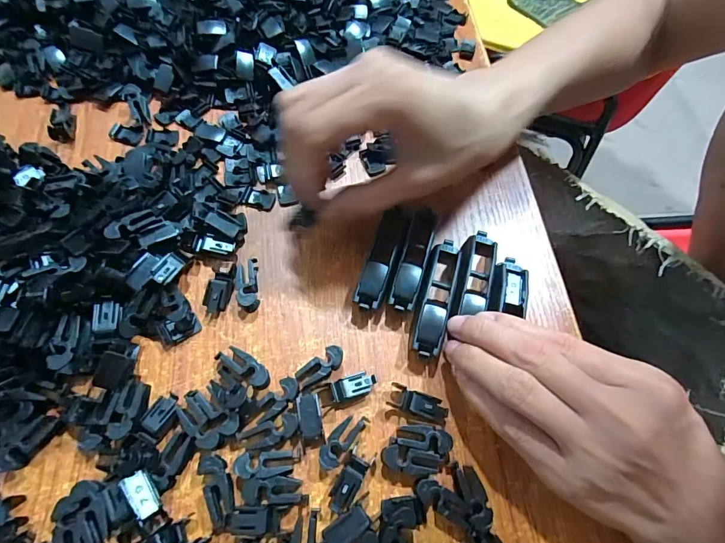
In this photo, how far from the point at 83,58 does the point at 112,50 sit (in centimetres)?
2.0

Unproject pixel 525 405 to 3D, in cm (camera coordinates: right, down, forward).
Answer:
(6.7, 5.5, 15.9)

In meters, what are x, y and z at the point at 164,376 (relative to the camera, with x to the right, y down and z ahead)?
(-0.103, 0.055, 0.202)

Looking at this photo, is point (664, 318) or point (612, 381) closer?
point (612, 381)

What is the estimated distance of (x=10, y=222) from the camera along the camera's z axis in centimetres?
20.3

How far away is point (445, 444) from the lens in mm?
187

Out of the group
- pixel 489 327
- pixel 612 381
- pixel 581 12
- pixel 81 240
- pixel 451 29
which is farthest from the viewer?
pixel 451 29

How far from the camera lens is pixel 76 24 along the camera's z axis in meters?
0.28

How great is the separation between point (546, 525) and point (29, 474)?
244 millimetres

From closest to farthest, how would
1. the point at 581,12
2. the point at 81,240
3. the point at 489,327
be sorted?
the point at 489,327 < the point at 81,240 < the point at 581,12

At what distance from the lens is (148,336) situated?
0.686 feet

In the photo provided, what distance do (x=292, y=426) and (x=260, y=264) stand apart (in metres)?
0.09

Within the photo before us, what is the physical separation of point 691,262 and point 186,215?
328 millimetres

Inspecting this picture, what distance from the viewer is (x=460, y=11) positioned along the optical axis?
0.34 metres

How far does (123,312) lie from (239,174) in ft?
0.36

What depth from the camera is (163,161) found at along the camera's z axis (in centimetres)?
24.5

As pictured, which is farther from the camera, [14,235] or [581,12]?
[581,12]

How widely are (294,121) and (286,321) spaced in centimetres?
10.5

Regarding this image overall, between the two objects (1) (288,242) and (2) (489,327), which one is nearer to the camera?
(2) (489,327)

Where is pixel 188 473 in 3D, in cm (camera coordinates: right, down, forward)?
(-8.3, 9.6, 18.5)

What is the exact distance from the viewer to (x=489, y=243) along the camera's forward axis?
236mm

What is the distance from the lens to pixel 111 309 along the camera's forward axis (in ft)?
0.64

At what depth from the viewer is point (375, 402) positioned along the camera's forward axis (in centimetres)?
20.2
